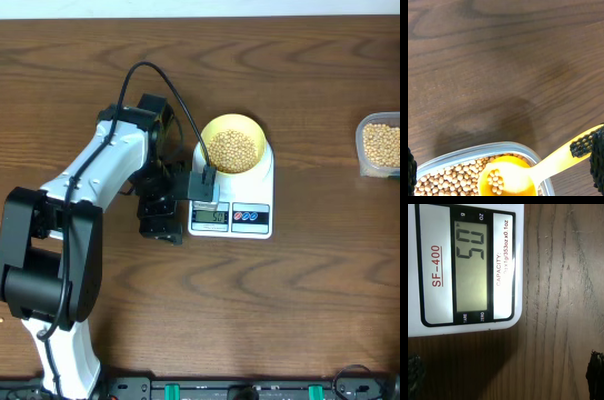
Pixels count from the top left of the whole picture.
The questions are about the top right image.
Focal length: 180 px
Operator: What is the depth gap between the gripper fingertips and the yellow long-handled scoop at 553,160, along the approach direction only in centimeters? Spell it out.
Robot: six centimetres
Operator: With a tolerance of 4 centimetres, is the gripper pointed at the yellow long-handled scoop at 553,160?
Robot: nope
